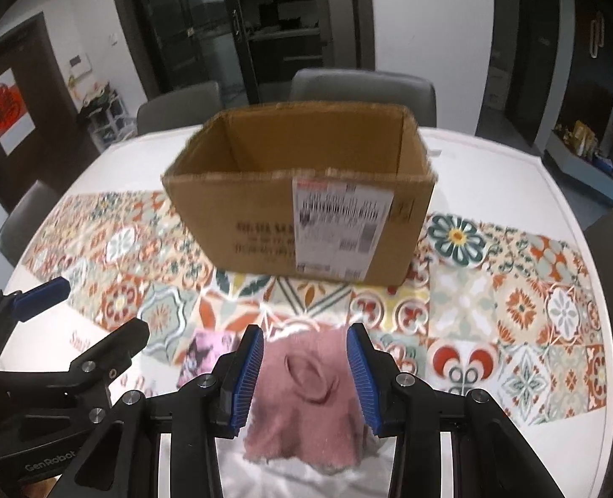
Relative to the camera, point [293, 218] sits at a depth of 21.4 cm.
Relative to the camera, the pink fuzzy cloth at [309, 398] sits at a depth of 19.6 cm.
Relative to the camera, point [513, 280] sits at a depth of 26.4 cm.
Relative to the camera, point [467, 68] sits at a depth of 86.8 cm.
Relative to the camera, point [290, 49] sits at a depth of 251.6 cm.
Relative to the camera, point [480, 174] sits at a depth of 40.1 cm.
